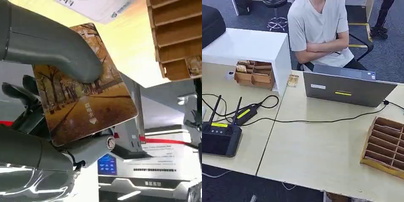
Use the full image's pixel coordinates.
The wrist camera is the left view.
Query: Which is closer: the point at (122, 138), the point at (177, 26)?
Result: point at (177, 26)
Query: distance from camera to the point at (169, 32)? Use mm. Number only.
Result: 228
Query: The point at (183, 55): less than 300 mm from camera?
Result: yes
Query: I'm trying to figure out if the point at (174, 15) or the point at (158, 28) is closer to the camera. Which?
Result: point at (174, 15)
Query: distance from the point at (169, 32) to the point at (177, 26)? Use mm. Number only.
Result: 11
Query: How much distance separates the camera from the point at (105, 38)? Use mm. Number only.
Result: 380
